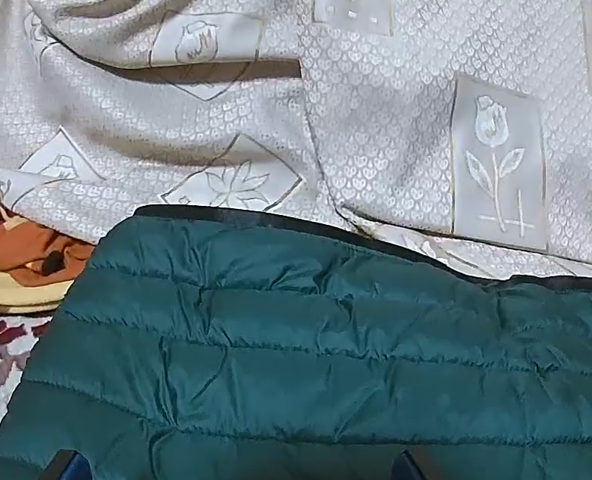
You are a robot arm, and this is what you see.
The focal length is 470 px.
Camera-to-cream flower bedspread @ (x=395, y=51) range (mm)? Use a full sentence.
Along the camera's viewing axis, the cream flower bedspread @ (x=395, y=51) is 436 mm out.
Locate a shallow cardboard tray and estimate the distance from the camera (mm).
No shallow cardboard tray in view, so I can't say.
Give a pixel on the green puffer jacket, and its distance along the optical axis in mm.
(x=364, y=429), 162 mm
